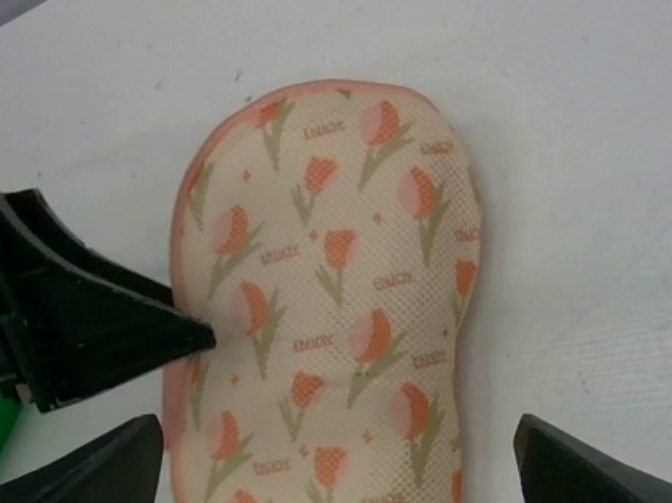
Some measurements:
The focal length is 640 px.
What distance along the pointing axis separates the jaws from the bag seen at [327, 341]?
14.7 centimeters
